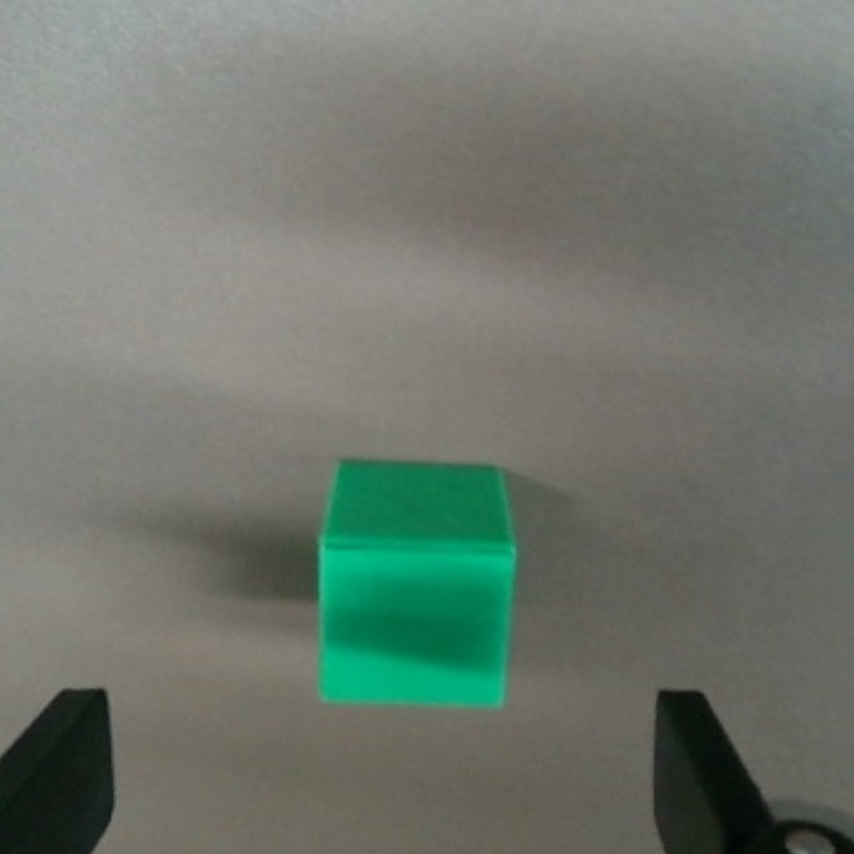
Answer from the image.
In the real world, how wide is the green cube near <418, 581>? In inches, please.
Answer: around 1.3 inches
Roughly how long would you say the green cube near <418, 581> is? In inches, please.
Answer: around 1.8 inches
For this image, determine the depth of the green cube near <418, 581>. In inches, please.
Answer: around 6.3 inches
